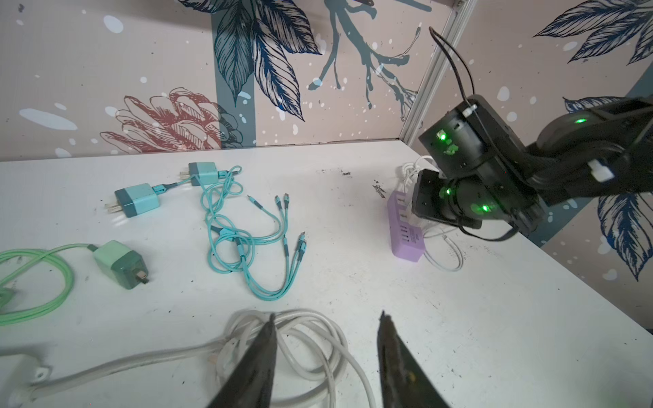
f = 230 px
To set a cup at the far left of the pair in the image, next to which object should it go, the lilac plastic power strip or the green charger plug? the green charger plug
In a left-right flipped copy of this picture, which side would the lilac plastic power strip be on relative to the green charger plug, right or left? left
